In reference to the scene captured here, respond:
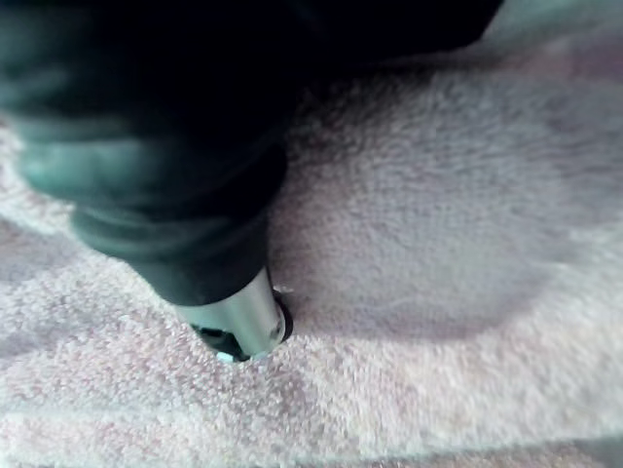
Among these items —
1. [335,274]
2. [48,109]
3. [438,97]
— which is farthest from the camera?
[335,274]

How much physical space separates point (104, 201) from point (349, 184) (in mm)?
79

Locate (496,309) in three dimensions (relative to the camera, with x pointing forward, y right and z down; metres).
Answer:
(0.129, 0.083, 0.028)

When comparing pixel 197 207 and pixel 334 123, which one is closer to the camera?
pixel 197 207

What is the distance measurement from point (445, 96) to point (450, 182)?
3.0 centimetres

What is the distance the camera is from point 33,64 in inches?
1.80

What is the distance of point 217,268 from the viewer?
0.296 feet

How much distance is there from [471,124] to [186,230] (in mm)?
95

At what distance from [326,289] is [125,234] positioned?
0.255 ft

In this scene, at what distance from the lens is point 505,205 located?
0.375 feet

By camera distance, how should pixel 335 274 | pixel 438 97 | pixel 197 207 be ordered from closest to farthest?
pixel 197 207 → pixel 438 97 → pixel 335 274

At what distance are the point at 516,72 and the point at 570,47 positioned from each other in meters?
0.015

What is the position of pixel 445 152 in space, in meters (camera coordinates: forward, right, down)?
(0.103, 0.049, -0.032)

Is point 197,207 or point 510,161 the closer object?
point 197,207

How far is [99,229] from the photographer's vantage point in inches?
3.15

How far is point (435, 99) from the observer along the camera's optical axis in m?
0.094

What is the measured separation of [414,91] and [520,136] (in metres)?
0.041

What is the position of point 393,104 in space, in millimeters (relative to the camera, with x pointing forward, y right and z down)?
(94, 28, -44)

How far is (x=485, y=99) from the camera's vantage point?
0.094m

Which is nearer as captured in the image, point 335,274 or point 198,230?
point 198,230

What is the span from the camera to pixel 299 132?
0.098 m

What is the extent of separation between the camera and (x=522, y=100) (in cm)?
9.4

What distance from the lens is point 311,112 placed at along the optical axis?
0.308ft
